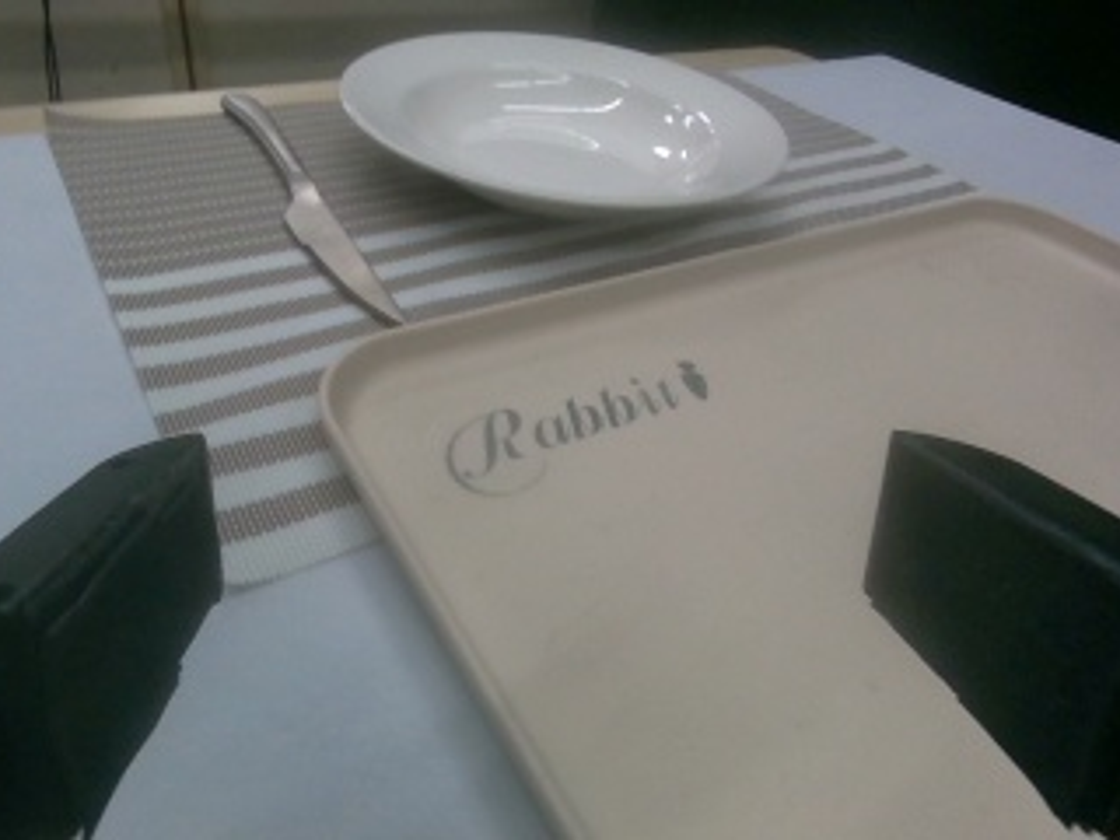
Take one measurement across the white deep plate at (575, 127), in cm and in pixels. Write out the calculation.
Actual size ≈ 19.9 cm
Edges: (343, 95), (787, 158)
Size in pixels = √((787 - 343)² + (158 - 95)²) = 448 px
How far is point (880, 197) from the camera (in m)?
0.395
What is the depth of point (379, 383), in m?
0.239
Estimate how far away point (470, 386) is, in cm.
24.2
